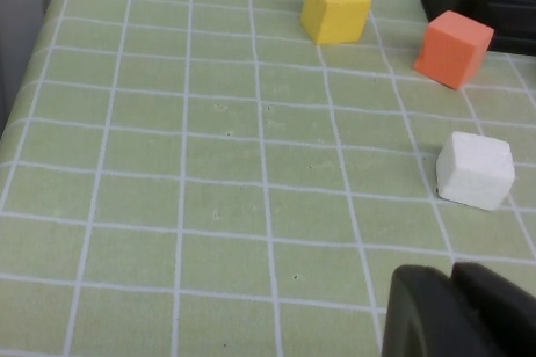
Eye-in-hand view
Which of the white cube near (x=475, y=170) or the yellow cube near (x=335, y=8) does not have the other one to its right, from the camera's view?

The white cube.

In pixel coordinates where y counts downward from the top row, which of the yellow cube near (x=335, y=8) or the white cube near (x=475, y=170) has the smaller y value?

The yellow cube.

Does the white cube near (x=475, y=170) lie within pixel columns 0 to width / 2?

No.

